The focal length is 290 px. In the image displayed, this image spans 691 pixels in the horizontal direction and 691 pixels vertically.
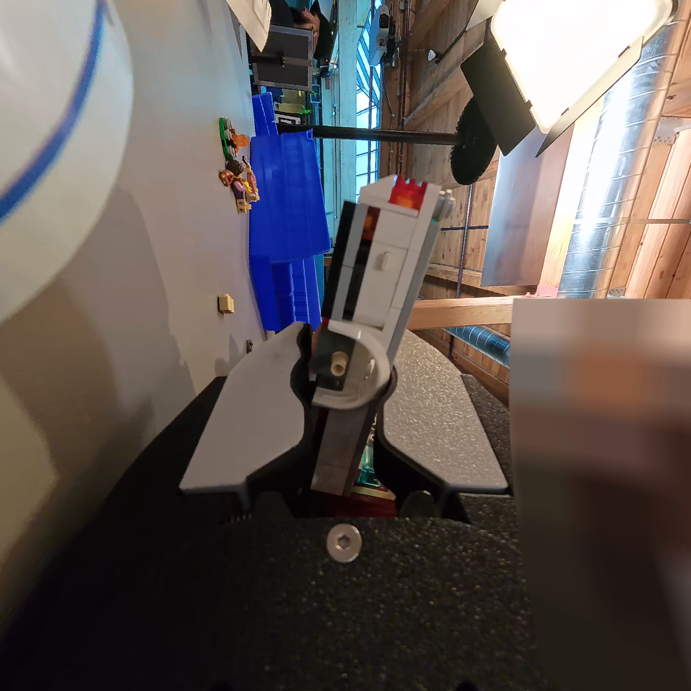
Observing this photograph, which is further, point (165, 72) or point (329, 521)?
point (165, 72)

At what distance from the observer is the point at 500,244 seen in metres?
2.207

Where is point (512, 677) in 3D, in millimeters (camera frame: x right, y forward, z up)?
(21, 37, -42)

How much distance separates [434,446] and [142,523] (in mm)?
63

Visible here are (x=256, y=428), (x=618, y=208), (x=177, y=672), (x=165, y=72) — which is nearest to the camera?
(x=177, y=672)

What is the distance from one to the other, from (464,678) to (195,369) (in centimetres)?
14.4

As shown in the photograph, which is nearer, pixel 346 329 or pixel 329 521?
pixel 329 521

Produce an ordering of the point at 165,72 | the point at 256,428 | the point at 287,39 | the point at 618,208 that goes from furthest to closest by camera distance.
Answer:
the point at 618,208, the point at 287,39, the point at 165,72, the point at 256,428

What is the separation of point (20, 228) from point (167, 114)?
0.380 ft

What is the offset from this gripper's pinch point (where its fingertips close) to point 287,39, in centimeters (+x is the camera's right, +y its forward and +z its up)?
(-27.9, 125.3, 146.7)

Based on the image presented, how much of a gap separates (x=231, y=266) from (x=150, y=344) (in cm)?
16.6

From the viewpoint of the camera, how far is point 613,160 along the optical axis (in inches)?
61.25

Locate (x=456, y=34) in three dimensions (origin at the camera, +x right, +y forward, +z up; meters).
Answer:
(1.591, 4.155, 4.459)

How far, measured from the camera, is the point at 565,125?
52.9cm

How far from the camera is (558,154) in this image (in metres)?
2.080

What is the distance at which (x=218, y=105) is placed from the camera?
0.794ft

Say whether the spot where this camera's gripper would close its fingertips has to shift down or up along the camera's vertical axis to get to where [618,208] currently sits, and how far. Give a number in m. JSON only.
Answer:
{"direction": "up", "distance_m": 0.748}

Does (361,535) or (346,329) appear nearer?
(361,535)

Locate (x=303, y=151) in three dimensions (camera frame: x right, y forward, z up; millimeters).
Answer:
(-66, 458, 306)

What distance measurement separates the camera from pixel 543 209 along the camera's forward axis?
219.0cm

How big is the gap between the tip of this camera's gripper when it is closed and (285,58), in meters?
1.964

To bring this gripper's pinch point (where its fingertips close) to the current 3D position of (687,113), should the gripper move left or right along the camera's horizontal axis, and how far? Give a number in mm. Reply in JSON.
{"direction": "right", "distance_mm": 1964}

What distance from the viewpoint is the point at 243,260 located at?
0.320 meters

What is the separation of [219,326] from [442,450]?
171 mm

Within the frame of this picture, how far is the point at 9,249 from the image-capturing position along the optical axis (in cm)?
5.3

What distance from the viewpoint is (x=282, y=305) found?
17.18 inches

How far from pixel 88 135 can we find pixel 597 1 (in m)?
0.762
